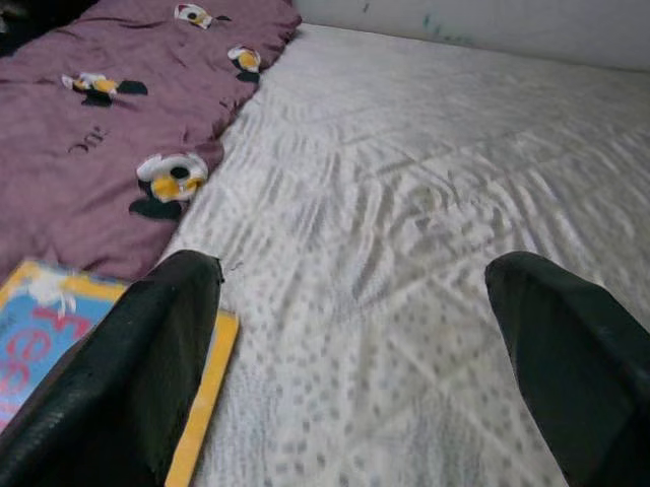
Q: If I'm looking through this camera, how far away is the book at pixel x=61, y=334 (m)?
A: 0.315
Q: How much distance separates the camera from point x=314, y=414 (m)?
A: 0.315
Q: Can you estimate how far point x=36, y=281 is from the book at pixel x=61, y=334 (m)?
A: 0.056
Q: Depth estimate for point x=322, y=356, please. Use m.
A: 0.354
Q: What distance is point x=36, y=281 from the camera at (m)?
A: 0.338
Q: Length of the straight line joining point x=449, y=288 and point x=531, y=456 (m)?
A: 0.169
